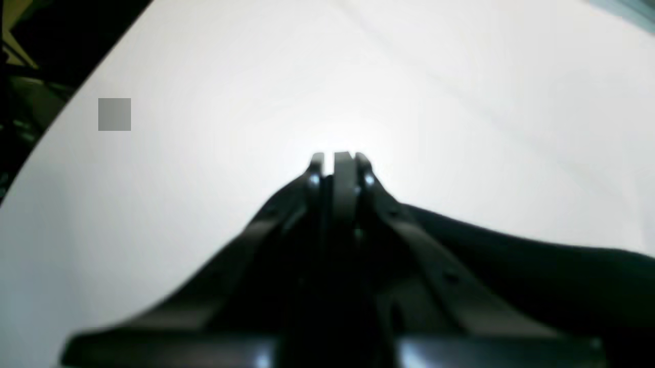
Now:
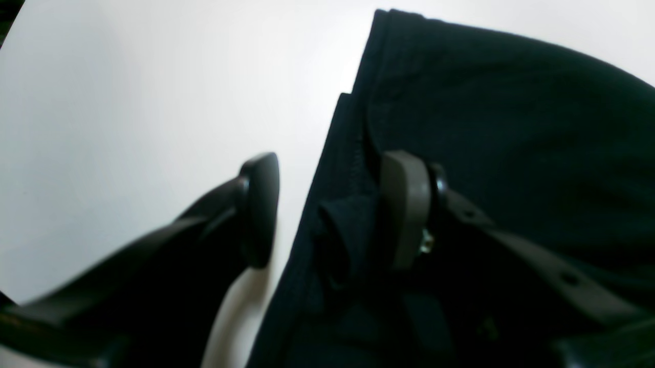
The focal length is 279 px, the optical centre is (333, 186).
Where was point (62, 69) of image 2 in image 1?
[26, 278]
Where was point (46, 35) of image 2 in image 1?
[17, 246]
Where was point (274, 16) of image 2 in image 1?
[207, 231]
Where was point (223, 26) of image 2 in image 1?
[167, 240]
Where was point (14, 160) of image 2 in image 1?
out of view
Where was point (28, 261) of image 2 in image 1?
out of view
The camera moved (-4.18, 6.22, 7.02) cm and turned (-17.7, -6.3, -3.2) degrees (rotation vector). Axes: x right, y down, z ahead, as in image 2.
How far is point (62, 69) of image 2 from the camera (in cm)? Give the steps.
Match in image 1: (26, 278)
Lens distortion: too large to triangulate
Depth ≈ 17.3 cm
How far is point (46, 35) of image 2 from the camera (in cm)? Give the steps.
Match in image 1: (17, 246)
Lens distortion: too large to triangulate
Depth ≈ 17.7 cm
